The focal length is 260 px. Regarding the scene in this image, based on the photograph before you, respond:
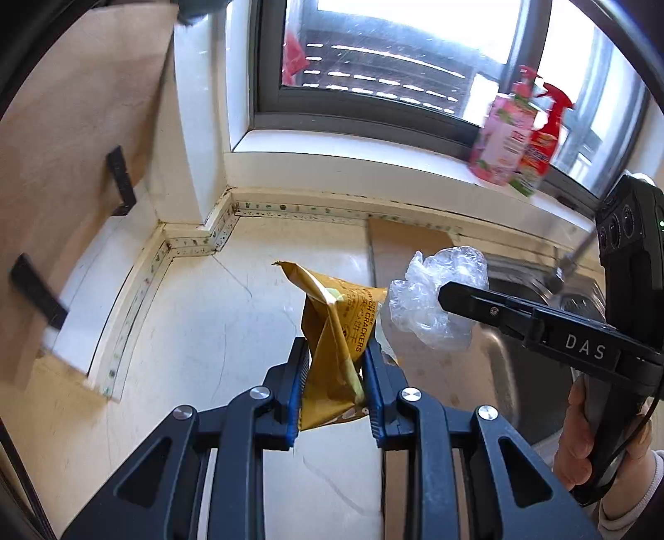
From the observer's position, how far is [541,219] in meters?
0.424

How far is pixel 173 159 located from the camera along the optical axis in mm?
253

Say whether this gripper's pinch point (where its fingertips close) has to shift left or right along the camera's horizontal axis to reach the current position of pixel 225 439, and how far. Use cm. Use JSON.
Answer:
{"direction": "left", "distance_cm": 2.8}

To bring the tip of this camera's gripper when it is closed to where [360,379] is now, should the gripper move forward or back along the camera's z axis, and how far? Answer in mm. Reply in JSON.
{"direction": "back", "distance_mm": 33}

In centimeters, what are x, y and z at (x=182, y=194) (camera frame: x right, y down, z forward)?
(-20.3, -12.0, 29.8)

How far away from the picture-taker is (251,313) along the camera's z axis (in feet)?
1.015

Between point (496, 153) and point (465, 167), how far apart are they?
7.7 centimetres

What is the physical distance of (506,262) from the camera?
0.437 meters

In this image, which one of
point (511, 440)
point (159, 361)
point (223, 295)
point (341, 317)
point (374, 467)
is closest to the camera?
point (511, 440)

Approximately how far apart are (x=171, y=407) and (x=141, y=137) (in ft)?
0.992

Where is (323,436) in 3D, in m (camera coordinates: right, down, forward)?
(-0.006, 0.159, 0.229)

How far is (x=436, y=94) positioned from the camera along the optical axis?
0.395 m

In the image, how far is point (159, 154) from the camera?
0.800 feet

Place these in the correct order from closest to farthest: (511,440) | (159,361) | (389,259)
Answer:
1. (511,440)
2. (159,361)
3. (389,259)

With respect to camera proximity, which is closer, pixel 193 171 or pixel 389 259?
pixel 193 171

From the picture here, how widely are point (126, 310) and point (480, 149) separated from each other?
652mm

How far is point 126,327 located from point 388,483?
0.361m

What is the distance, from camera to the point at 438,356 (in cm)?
28.6

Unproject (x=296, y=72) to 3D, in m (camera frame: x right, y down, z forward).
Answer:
(-0.066, -0.409, 0.378)

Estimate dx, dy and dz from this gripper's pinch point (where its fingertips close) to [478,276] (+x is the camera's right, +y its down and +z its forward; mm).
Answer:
(90, -38, 6)

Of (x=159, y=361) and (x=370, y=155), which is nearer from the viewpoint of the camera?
(x=159, y=361)

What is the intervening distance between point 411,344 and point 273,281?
0.198 metres

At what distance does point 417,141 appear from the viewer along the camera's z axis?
1.454ft

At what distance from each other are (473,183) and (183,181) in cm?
46.5

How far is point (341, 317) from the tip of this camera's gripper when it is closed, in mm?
39

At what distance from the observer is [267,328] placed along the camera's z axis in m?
0.299

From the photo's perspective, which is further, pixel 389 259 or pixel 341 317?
pixel 389 259
